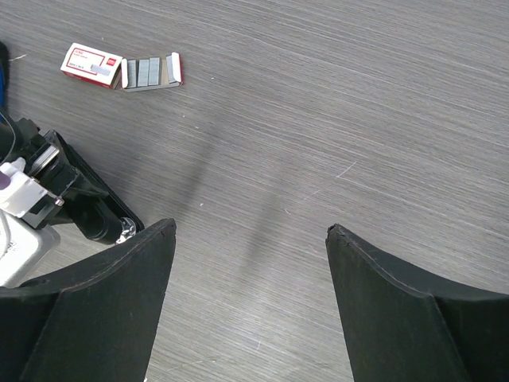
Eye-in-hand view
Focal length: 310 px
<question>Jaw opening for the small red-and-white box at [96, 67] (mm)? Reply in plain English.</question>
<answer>To grasp the small red-and-white box at [96, 67], the gripper must open about 42 millimetres.</answer>
